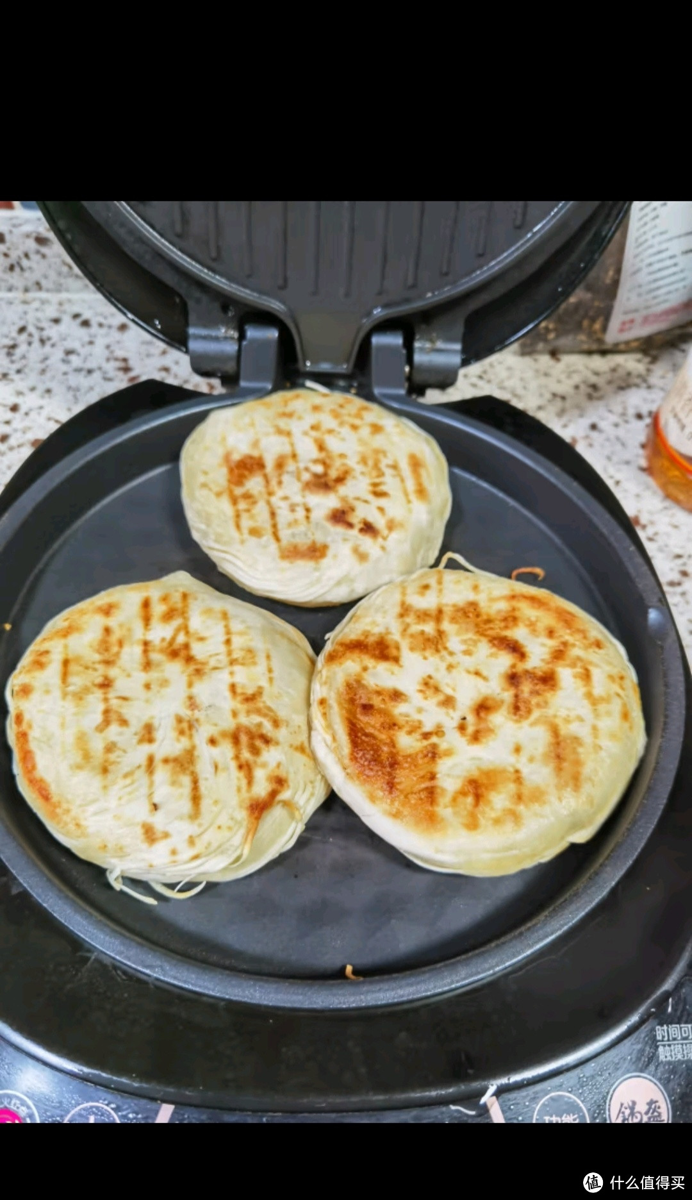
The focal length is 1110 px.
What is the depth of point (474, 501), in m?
0.571
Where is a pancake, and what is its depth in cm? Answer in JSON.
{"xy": [477, 722], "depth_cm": 46.8}
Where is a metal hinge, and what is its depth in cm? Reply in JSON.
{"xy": [213, 337], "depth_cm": 55.7}
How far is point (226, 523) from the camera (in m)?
0.526
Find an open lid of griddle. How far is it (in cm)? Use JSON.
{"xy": [337, 272], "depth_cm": 53.9}
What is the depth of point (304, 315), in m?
0.546
